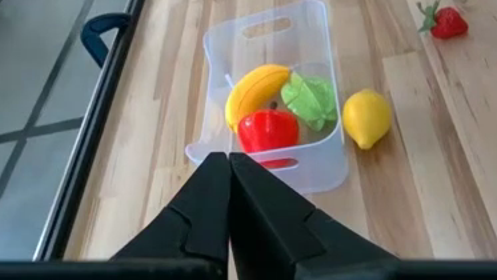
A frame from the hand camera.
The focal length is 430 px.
Operator: From where this photo was taken, how far away is the yellow banana @ (259, 87), in cm?
Robot: The depth is 44.6 cm.
Operator: how far left-right is the yellow banana @ (259, 87) relative to the hand
[cm]
Robot: That's 5.4 cm to the right.
